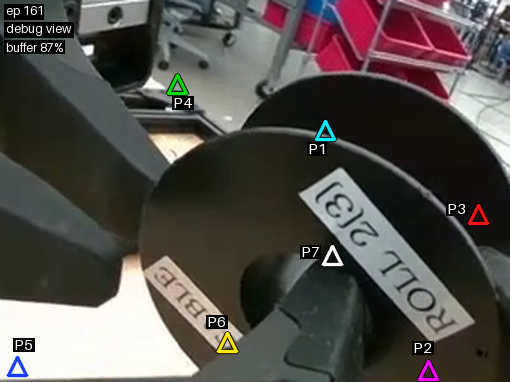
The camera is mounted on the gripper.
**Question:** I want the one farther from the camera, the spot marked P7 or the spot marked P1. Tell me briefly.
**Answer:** The spot marked P1 is the more distant one.

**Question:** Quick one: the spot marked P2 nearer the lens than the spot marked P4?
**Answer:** yep

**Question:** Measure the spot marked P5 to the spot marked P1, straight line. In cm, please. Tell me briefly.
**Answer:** 26.7 centimeters or so.

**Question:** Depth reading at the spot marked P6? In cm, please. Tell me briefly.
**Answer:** It's 10.8 centimeters away.

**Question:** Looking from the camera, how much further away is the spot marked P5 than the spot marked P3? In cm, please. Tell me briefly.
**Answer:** 21.7 centimeters more distance.

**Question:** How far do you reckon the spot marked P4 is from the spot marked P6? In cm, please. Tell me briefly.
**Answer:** Close to 319.9 centimeters.

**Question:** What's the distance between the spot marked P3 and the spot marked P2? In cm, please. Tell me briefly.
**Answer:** I'd say 3.2 centimeters.

